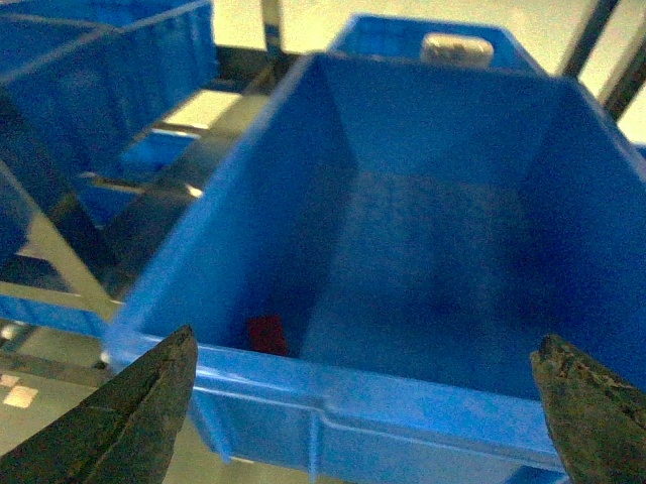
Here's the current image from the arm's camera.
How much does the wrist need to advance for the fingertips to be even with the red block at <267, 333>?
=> 204 mm
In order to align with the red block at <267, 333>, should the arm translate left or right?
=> left
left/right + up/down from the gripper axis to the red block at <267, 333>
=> 68 mm to the left and 181 mm down
